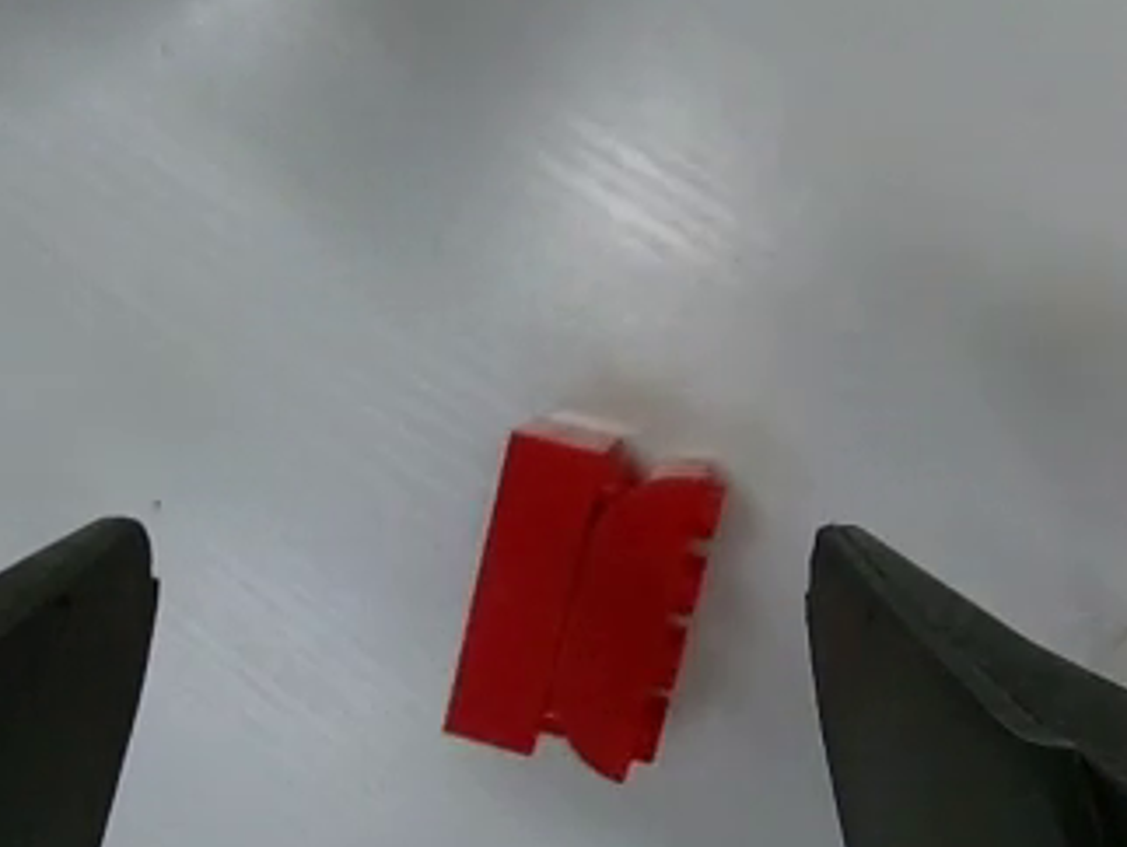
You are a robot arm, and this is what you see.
The breadth of the red lego located at (x=593, y=554) is about 1.7 inches.
